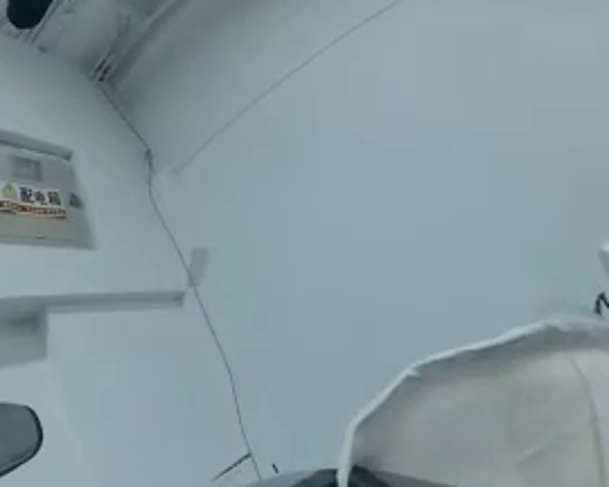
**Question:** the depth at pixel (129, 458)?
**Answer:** 87.4cm.

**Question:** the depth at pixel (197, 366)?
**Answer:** 131.8cm.

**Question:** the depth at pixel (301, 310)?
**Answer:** 136.3cm.

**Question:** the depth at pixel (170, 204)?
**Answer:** 165.5cm.

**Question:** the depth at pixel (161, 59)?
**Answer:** 184.7cm.

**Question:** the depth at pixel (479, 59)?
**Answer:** 118.4cm.

